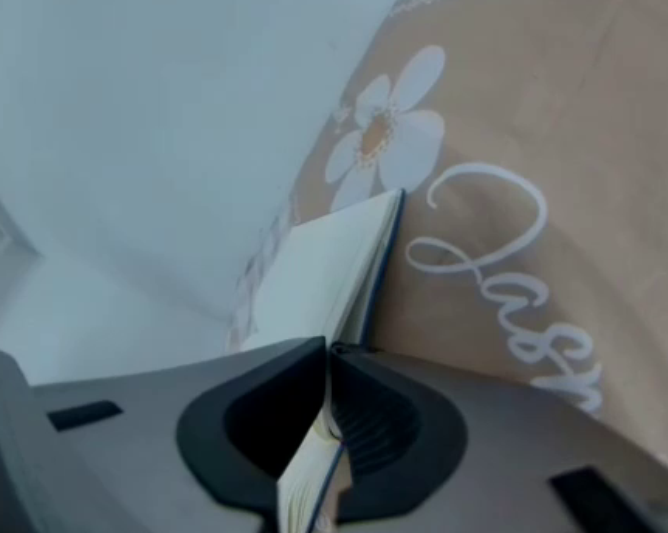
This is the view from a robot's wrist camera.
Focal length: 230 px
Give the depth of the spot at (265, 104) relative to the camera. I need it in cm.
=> About 30 cm from the camera.
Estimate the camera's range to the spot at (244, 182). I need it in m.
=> Roughly 0.39 m from the viewpoint.
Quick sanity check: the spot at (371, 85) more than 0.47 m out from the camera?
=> No.
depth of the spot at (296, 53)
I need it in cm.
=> 25 cm.
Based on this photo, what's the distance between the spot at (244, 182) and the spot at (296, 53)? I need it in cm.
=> Close to 24 cm.
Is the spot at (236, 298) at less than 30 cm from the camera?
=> No.
